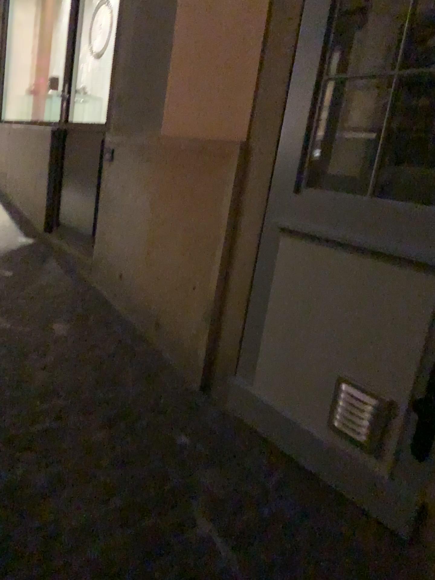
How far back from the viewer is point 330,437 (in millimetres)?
1634

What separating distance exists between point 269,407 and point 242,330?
329 mm

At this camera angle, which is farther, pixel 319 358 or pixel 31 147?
pixel 31 147

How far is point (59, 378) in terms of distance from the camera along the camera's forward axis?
2082mm

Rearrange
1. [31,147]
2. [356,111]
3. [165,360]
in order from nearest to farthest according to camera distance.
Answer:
[356,111], [165,360], [31,147]

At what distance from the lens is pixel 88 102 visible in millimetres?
3512

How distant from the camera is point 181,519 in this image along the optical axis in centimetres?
152

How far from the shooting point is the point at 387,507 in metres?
1.47

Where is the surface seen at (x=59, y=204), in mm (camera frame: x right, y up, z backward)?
(-1220, 616, -3727)

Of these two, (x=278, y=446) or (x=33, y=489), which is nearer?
(x=33, y=489)

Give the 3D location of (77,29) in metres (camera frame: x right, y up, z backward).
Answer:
(-1.03, 1.87, -3.55)

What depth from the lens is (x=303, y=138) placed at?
1.76m

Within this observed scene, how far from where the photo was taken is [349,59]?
1.67 meters

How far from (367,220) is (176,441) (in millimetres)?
1079

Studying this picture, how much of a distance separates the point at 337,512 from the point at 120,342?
4.38 ft

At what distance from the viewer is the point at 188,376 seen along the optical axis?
2238 mm

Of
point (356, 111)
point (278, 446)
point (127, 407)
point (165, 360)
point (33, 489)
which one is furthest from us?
point (165, 360)

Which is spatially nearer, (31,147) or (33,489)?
(33,489)

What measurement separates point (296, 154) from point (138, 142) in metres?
1.16

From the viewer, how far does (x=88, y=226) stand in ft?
10.8

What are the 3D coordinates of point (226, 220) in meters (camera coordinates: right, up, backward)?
(0.04, 0.27, -2.02)

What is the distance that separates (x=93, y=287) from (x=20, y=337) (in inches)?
30.4

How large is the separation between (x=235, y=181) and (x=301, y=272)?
0.51 m
